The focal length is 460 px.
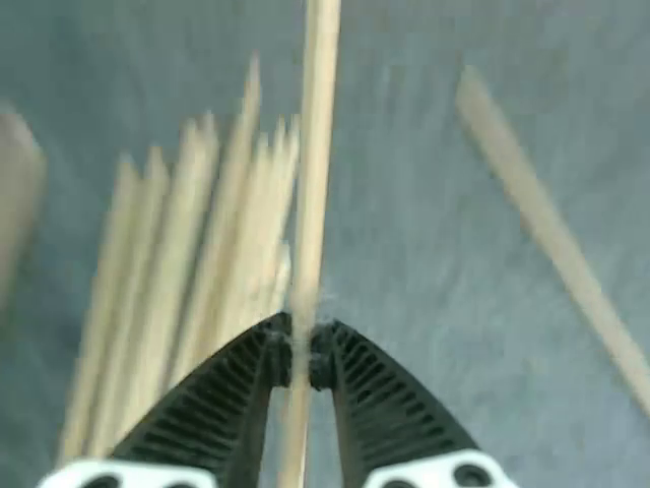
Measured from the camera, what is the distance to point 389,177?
0.649 ft

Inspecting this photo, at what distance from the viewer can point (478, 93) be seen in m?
0.204

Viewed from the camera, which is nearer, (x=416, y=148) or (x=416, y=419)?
(x=416, y=419)

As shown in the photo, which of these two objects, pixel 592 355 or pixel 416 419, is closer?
pixel 416 419

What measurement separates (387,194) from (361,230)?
0.019 metres

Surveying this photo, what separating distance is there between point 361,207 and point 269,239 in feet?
0.135

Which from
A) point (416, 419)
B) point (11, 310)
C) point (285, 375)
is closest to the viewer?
point (416, 419)

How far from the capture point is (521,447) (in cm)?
18.9

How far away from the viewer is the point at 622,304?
0.200 m

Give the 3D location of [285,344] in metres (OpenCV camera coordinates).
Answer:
(-0.013, 0.025, 0.115)

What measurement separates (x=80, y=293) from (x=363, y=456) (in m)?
0.148

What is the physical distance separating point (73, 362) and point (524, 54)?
23.1 centimetres

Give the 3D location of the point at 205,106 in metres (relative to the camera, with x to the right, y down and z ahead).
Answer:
(-0.056, -0.058, 0.194)

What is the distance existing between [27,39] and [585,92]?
243mm

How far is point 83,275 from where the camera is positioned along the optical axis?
18.4cm

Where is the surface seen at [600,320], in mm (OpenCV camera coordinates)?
(114, 33, 199)

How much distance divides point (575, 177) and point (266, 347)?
164mm

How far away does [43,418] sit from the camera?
0.176m

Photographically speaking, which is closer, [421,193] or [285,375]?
[285,375]

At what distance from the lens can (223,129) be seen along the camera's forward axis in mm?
195

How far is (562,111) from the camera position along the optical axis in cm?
20.7

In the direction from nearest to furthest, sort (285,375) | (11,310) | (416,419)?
(416,419), (285,375), (11,310)

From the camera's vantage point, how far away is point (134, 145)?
191mm
